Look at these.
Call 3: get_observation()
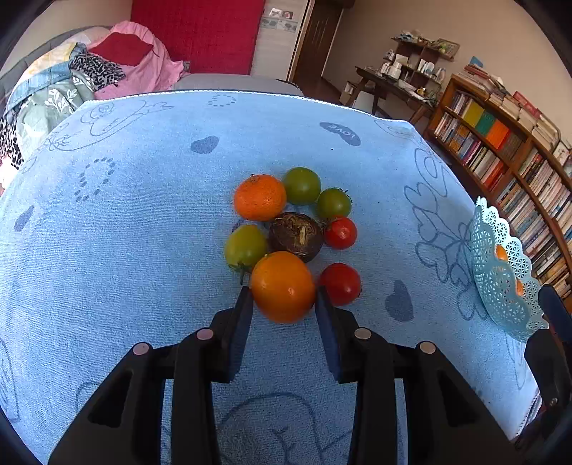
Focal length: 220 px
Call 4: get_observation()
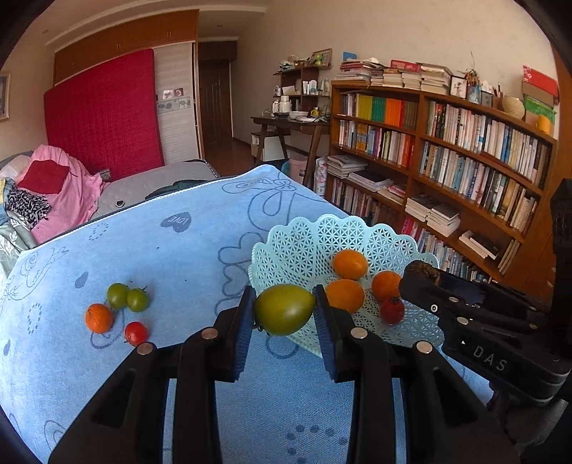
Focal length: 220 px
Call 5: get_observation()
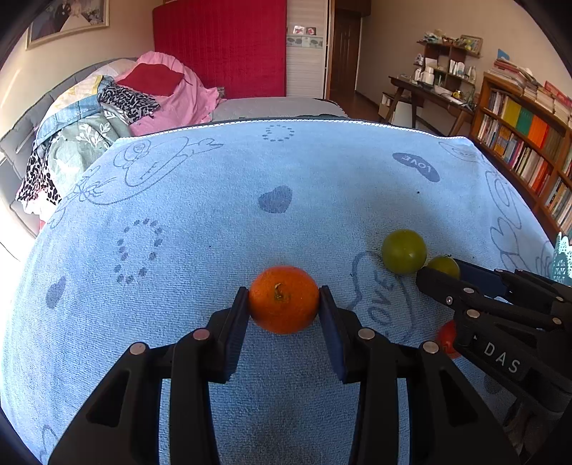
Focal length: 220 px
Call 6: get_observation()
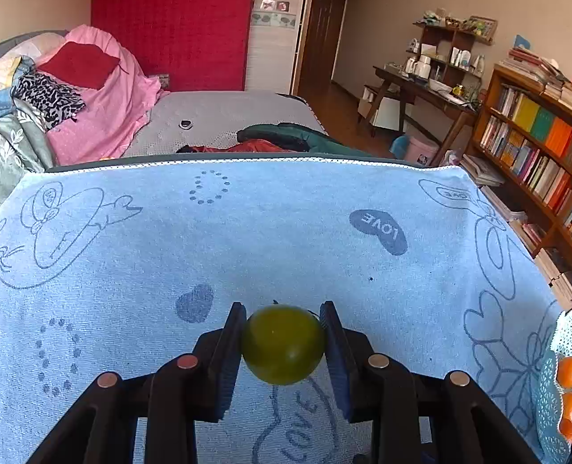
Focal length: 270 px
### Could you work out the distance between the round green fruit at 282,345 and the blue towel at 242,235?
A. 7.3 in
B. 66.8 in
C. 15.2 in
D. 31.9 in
A. 7.3 in

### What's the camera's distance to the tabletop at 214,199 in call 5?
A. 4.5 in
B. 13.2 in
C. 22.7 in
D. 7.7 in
D. 7.7 in

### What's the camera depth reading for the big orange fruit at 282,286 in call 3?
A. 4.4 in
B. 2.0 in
A. 4.4 in

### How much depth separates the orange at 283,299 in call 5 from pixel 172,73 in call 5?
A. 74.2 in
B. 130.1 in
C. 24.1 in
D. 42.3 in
D. 42.3 in

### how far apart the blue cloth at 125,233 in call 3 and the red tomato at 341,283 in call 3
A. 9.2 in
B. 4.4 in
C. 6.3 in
C. 6.3 in

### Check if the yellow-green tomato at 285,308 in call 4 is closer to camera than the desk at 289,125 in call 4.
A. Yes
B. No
A. Yes

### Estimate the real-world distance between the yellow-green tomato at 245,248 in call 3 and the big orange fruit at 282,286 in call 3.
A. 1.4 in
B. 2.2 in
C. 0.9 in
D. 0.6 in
A. 1.4 in

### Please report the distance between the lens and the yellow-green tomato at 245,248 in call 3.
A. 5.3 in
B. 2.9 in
A. 5.3 in

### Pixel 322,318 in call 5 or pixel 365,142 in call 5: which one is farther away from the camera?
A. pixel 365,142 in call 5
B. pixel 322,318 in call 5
A. pixel 365,142 in call 5

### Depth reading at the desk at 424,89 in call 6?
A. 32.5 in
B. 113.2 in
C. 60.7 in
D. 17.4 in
C. 60.7 in

